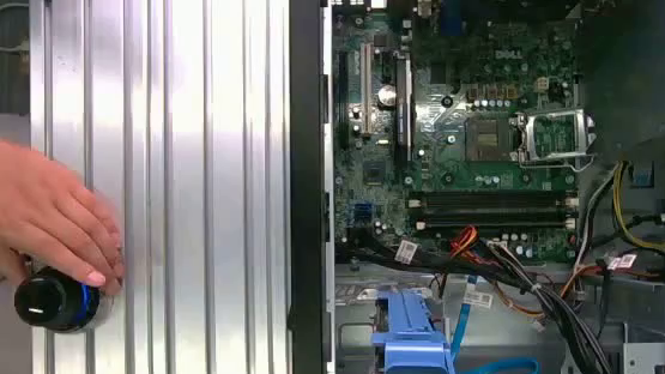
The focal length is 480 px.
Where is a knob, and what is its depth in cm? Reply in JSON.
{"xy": [53, 302], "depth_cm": 41.6}
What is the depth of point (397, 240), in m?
0.455
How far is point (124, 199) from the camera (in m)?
0.470
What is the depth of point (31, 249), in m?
0.408
